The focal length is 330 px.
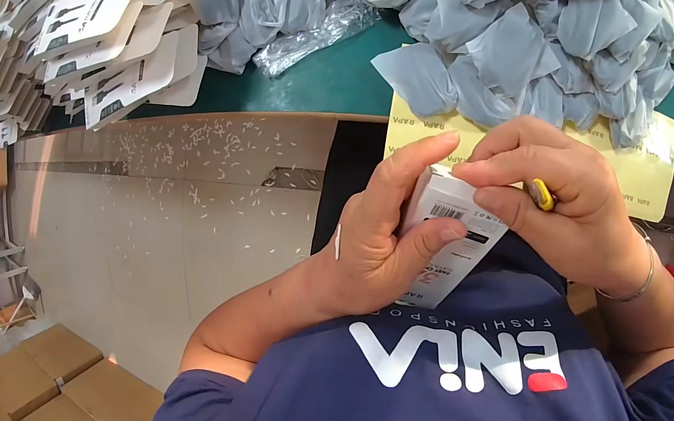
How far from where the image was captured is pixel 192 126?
47.43 inches

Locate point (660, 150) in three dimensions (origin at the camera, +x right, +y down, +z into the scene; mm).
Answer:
(331, -69, 208)

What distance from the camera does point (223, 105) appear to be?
333 millimetres

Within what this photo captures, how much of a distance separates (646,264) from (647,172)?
0.549 ft

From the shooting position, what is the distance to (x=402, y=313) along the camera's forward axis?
0.223m

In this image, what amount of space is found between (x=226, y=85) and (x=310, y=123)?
75.1 cm

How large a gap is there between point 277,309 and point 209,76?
0.839ft

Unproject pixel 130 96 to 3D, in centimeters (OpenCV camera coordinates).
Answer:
(-20.6, -10.9, 25.8)

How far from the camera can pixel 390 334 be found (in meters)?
0.201

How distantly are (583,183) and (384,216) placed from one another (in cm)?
10.9

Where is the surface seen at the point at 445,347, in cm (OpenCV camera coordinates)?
(6.8, 8.9, 18.9)

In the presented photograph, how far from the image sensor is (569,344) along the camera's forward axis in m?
0.169

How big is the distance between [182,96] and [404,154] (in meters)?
0.265

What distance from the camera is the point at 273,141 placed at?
1105 millimetres

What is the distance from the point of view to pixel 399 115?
0.917 feet

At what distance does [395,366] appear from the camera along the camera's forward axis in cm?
18.1

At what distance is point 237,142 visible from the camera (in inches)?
44.86

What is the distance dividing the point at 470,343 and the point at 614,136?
0.756 feet
